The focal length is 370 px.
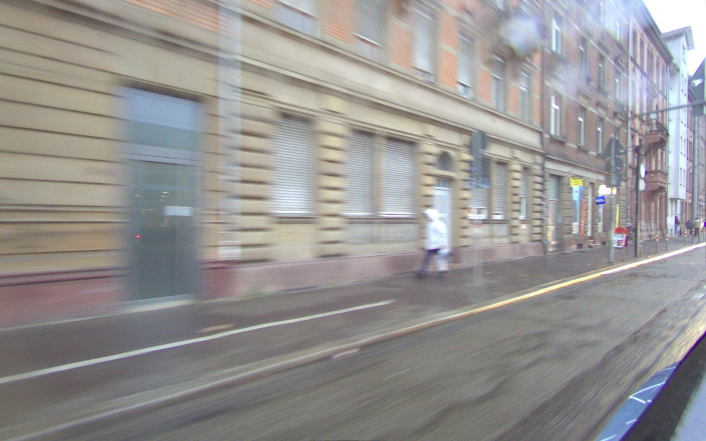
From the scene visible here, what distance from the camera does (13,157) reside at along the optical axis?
15.2ft

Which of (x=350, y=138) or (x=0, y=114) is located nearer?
(x=0, y=114)

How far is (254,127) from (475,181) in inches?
200

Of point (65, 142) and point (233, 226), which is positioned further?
point (233, 226)

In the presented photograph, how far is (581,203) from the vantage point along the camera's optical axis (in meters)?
18.4

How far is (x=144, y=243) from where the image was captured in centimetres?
583

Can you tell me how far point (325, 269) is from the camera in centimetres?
767

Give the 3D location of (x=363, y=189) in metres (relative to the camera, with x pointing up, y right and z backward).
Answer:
(0.63, 0.36, -8.86)

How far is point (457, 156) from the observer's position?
36.4 ft

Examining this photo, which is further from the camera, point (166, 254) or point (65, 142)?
point (166, 254)

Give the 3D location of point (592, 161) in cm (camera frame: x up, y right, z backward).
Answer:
(271, 1252, -1871)

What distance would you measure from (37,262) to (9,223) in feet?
1.85

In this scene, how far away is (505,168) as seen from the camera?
13327mm

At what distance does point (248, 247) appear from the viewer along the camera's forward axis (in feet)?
21.7

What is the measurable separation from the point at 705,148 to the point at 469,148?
5667cm

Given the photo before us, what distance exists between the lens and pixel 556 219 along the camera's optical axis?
16.3m

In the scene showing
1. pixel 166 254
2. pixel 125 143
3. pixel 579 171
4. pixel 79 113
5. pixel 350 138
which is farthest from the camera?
pixel 579 171

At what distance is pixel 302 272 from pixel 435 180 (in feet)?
20.4

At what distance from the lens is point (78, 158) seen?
16.6 ft

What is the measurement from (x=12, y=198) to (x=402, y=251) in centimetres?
742

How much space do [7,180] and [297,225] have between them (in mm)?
4365

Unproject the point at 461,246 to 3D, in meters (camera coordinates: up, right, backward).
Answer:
(-0.87, 3.43, -11.08)

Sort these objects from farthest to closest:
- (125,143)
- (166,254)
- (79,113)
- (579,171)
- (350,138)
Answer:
(579,171) → (350,138) → (166,254) → (125,143) → (79,113)
